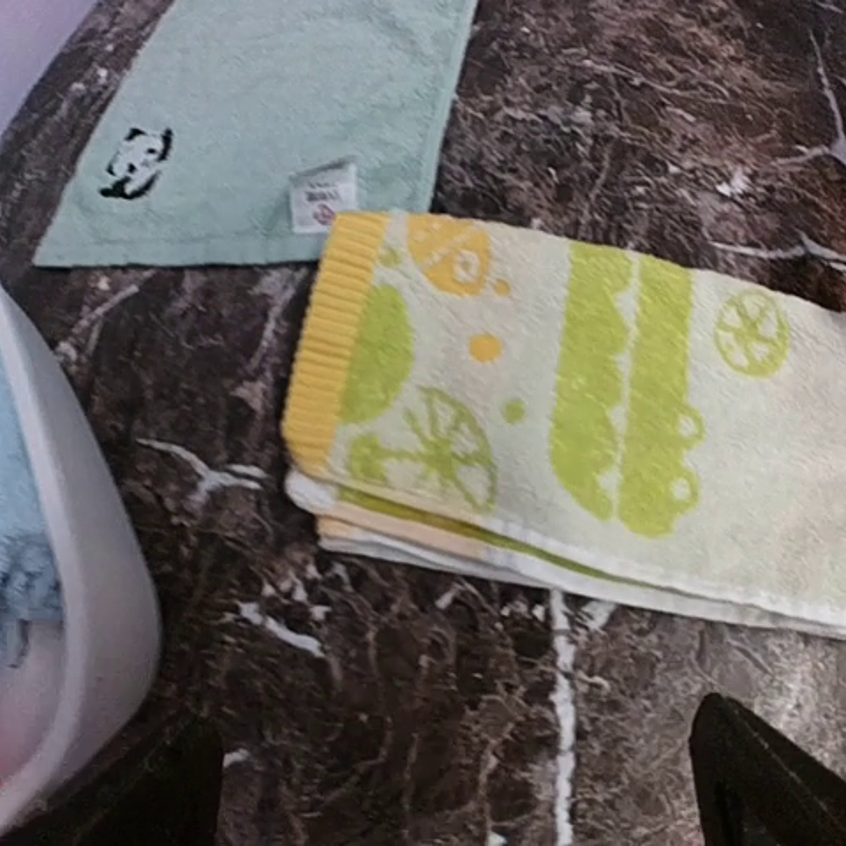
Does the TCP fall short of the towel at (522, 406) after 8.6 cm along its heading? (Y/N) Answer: Y
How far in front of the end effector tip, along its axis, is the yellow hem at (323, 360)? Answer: 138 mm
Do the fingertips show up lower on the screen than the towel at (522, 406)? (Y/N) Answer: Y
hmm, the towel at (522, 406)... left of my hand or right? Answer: right
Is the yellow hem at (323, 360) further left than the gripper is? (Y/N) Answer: Y
